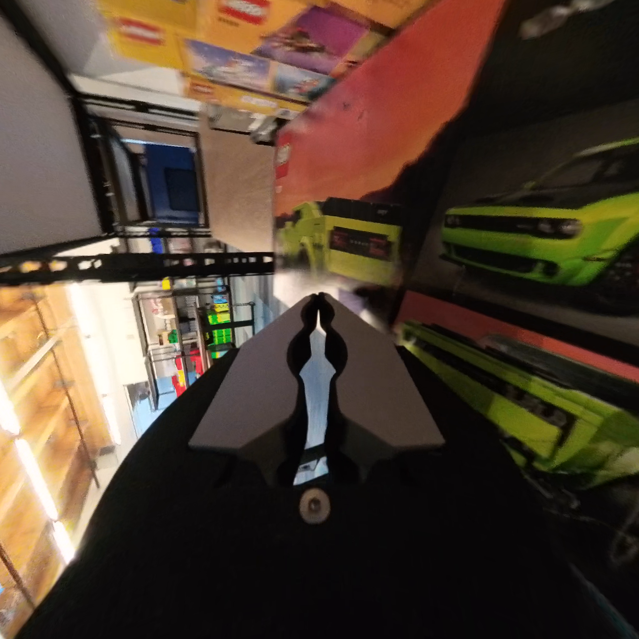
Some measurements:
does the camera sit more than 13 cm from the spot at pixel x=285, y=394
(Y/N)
N.
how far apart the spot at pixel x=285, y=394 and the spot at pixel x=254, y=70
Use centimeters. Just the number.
16.8
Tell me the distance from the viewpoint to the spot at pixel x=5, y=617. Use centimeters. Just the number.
305.8
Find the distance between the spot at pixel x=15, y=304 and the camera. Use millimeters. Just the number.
4201
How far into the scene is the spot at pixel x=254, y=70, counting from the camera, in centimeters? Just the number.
14.1
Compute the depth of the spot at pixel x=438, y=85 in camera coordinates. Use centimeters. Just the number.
8.6
